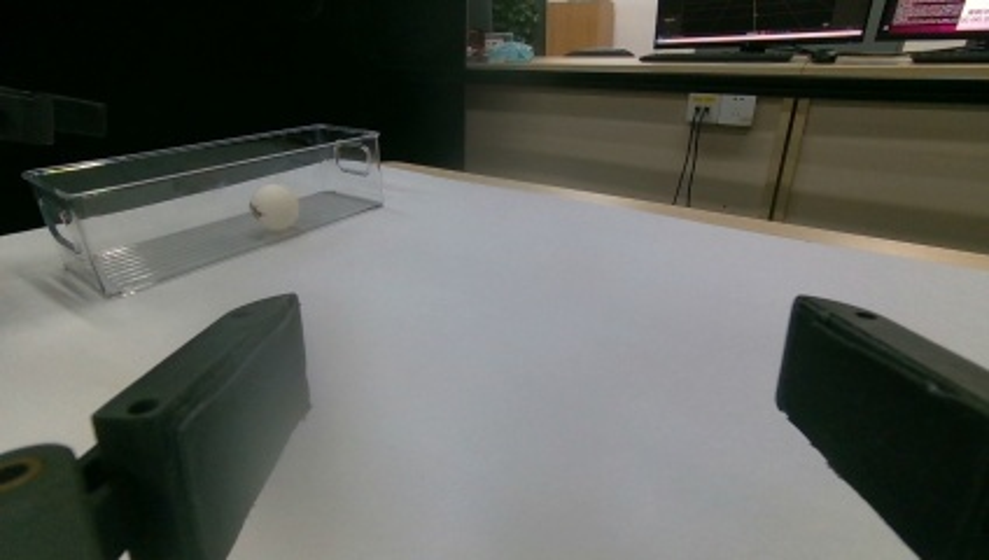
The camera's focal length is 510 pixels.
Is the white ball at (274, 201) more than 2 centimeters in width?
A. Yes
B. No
A
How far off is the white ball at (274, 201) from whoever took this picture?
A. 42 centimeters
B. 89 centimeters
A
